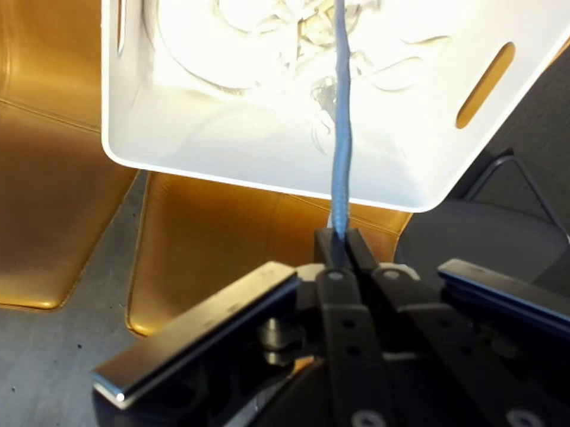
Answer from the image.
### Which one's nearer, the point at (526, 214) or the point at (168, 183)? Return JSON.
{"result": "point at (168, 183)"}

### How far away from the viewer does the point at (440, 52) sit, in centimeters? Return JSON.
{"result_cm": 54.0}

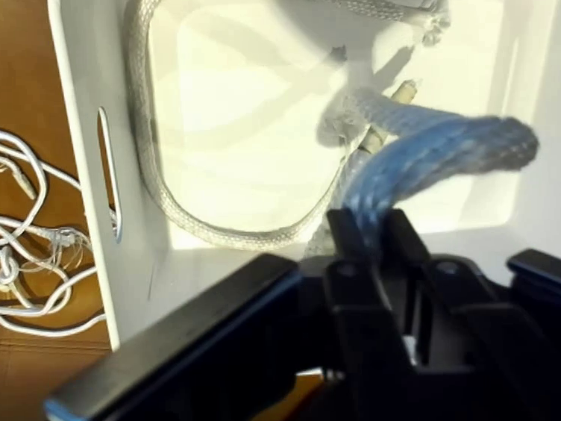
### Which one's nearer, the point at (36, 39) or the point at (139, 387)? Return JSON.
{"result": "point at (139, 387)"}

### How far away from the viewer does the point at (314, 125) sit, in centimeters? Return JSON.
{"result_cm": 48.3}

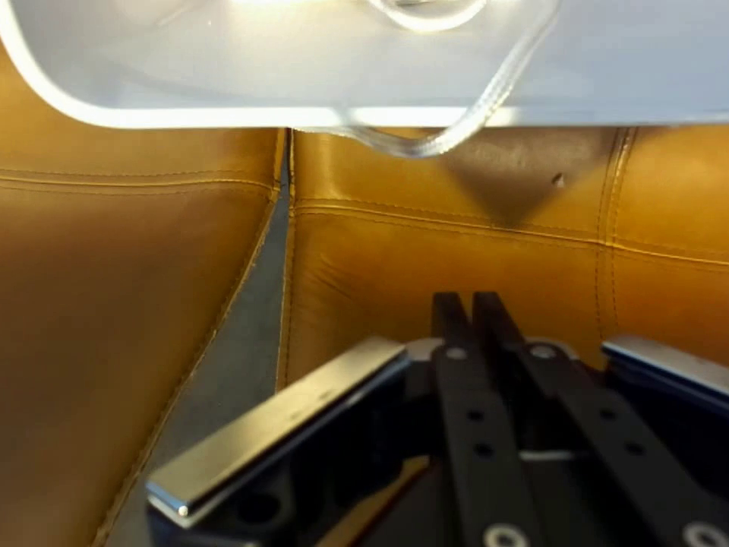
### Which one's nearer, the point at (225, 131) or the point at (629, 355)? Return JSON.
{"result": "point at (629, 355)"}

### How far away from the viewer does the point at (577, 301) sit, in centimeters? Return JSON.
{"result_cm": 33.5}

